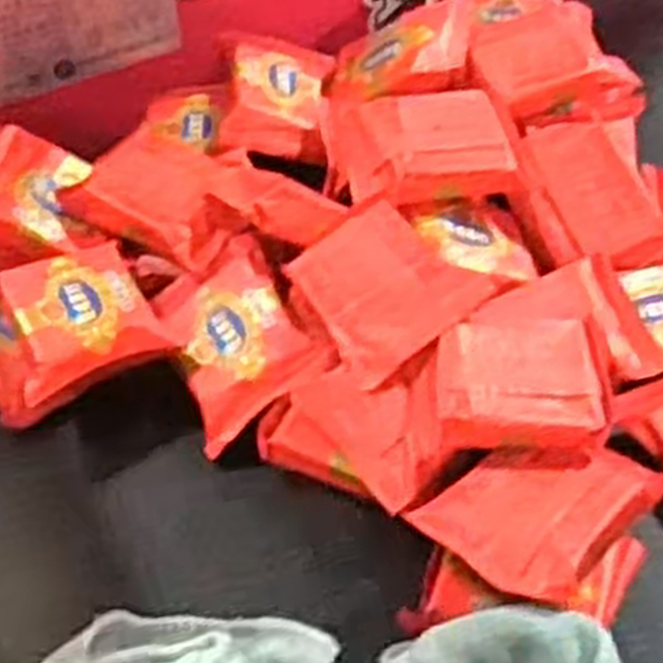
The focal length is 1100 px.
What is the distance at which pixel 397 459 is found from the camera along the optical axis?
0.442 meters

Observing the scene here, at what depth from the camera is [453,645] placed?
38.4 cm

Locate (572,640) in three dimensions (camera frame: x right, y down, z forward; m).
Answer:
(0.083, 0.106, 0.376)

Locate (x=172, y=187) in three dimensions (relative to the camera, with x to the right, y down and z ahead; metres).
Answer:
(-0.079, -0.071, 0.547)

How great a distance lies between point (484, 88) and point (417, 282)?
0.501 feet

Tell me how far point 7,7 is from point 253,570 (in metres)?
0.317

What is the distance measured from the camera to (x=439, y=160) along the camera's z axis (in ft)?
1.717

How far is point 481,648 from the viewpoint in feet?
1.257

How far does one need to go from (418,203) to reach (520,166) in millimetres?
57

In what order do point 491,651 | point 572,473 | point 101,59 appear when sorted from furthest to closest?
point 101,59 > point 572,473 > point 491,651

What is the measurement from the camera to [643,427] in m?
0.469

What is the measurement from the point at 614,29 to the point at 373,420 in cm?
49.4

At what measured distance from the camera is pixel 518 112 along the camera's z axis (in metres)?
0.557

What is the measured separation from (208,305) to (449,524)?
16.1 cm

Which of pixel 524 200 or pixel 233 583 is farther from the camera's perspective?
pixel 524 200

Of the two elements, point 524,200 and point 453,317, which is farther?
point 524,200

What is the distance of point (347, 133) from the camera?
54.8 centimetres

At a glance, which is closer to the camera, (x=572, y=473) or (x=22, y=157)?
(x=572, y=473)

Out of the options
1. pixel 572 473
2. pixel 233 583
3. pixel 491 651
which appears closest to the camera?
pixel 491 651

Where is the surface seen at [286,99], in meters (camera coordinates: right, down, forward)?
(-0.025, -0.128, 0.604)

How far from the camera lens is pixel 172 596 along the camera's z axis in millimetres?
464

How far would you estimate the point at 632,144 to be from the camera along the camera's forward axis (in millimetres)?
555
